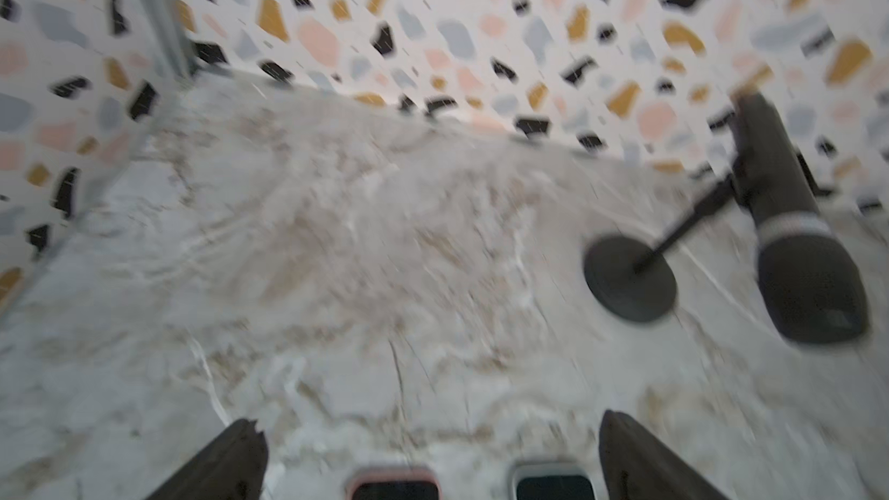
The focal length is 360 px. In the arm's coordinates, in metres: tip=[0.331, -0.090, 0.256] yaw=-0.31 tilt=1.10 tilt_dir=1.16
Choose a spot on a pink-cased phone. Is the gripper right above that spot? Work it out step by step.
Pink-cased phone: pixel (386, 474)
Where the gripper would land: (373, 481)
Error right in the image ≈ 0.010 m
Error up in the image ≈ 0.004 m
Image right, in the arm's axes = (cos(yaw), sin(yaw)) = (cos(-0.31), sin(-0.31)) = (0.952, -0.305)
Image up, in the arm's axes = (-sin(yaw), cos(yaw)) = (0.305, 0.952)
Move = error right × image right + error up × image up = 0.010 × (0.952, -0.305) + 0.004 × (0.305, 0.952) = (0.011, 0.001) m
New position = tip + move = (0.331, -0.090) + (0.011, 0.001) = (0.342, -0.089) m
Distance to move = √(0.011² + 0.001²) = 0.011 m
Lined up (within 0.02 m)? 0.011 < 0.02, so yes
